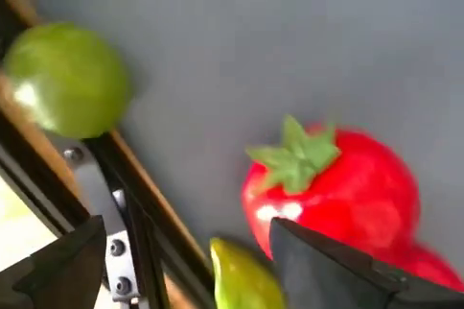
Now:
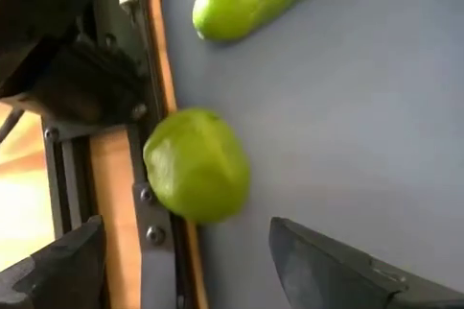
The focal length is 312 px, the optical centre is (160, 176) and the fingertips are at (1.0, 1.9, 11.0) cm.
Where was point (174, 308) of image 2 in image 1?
[114, 206]
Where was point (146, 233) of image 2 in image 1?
[65, 154]
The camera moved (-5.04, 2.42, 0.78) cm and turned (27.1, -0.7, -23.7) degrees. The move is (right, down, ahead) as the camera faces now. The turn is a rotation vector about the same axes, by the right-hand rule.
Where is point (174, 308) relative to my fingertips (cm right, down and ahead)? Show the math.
Same point in image 1: (114, 206)
Lens distortion: small
With the camera's turn undone = (114, 206) rotated by (-27.1, 0.7, 23.7) degrees = (68, 344)
Shift in x = 68 - 174 = -106 px
Pixels from centre = 68 - 160 = -92 px
Depth = (focal length * move right - pixels from centre * move ahead) / shift = (312 * (-5.04) - (-92) * 0.78) / (-106) = (-1572.48 - (-71.76)) / (-106) = -1500.72 / (-106) = 14.2 cm
Right of the camera = (x - centre x) * depth / focal length = (174 - 160) * 14.2 / 312 = 0.6 cm
Down from the camera = (y - centre y) * depth / focal length = (308 - 176) * 14.2 / 312 = 6.0 cm
From the fingertips = (right, down, depth) - fingertips = (0.6, 6.0, 14.2) - (1.0, 1.9, 11.0) = (-0.4, 4.1, 3.2) cm
Between the fingers? no
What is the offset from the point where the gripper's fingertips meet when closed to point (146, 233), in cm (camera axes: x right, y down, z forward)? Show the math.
Same point in image 1: (65, 154)
Lens distortion: small
With the camera's turn undone = (65, 154) rotated by (-27.1, 0.7, 23.7) degrees = (51, 264)
Shift in x = 51 - 146 = -95 px
Pixels from centre = 51 - 160 = -109 px
Depth = (focal length * move right - pixels from centre * move ahead) / shift = (312 * (-5.04) - (-109) * 0.78) / (-95) = (-1572.48 - (-85.02)) / (-95) = -1487.46 / (-95) = 15.7 cm
Right of the camera = (x - centre x) * depth / focal length = (146 - 160) * 15.7 / 312 = -0.7 cm
Down from the camera = (y - centre y) * depth / focal length = (233 - 176) * 15.7 / 312 = 2.9 cm
From the fingertips = (right, down, depth) - fingertips = (-0.7, 2.9, 15.7) - (1.0, 1.9, 11.0) = (-1.7, 1.0, 4.7) cm
Between the fingers? no
